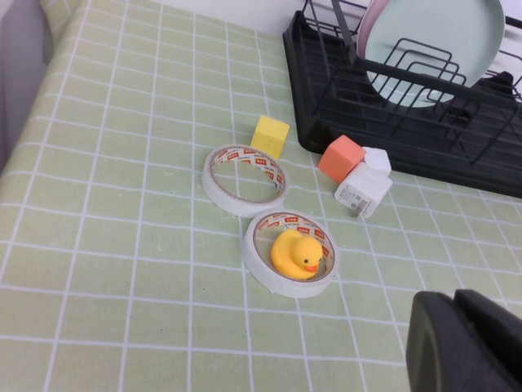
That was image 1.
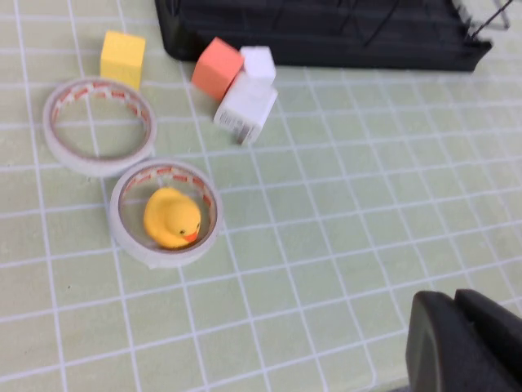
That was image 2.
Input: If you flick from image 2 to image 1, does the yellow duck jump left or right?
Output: Right
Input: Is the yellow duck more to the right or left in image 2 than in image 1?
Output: Left
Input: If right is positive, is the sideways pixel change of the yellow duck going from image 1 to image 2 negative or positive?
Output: Negative
